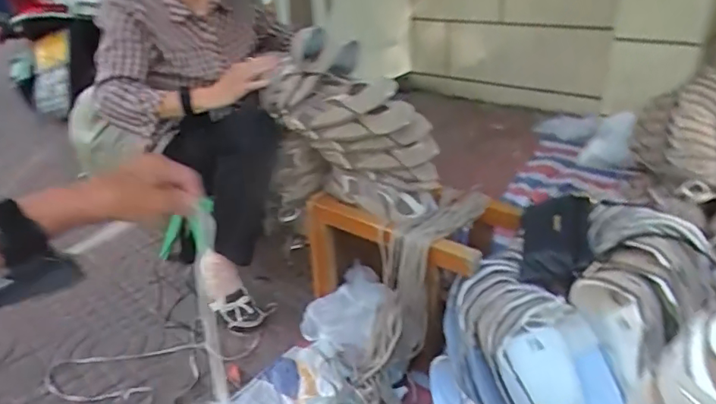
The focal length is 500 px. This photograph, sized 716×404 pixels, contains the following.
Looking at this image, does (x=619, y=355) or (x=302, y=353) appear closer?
(x=619, y=355)

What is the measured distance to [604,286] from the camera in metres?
0.748

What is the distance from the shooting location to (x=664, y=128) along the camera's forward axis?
3.979 feet

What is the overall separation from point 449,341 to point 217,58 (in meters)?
0.773

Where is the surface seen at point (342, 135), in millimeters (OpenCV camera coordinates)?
(-28, -121, 920)

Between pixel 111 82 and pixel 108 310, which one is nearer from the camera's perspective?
pixel 111 82

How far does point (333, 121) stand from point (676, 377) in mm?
673

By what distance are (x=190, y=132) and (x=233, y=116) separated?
0.111 m

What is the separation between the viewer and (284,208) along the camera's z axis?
1.116 metres

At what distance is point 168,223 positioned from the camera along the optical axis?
1349 millimetres

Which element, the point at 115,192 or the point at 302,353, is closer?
the point at 115,192

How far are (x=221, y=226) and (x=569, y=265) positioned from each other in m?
0.865

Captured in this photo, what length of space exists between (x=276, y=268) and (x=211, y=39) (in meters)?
0.625

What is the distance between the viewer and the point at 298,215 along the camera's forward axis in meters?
1.120

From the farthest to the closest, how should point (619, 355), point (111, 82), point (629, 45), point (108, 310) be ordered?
point (629, 45), point (108, 310), point (111, 82), point (619, 355)

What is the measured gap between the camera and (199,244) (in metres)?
1.317

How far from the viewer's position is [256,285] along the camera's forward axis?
1.319 metres

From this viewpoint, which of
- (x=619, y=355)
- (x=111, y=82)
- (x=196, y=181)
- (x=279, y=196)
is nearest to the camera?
(x=196, y=181)

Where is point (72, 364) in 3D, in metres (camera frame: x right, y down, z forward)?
(-0.604, 0.344, 1.068)

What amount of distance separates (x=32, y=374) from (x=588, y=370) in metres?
1.049

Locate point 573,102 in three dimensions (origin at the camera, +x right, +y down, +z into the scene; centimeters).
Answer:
(84.5, -38.9, 198.4)

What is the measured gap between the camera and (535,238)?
0.880 m

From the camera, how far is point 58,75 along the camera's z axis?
1.726 m
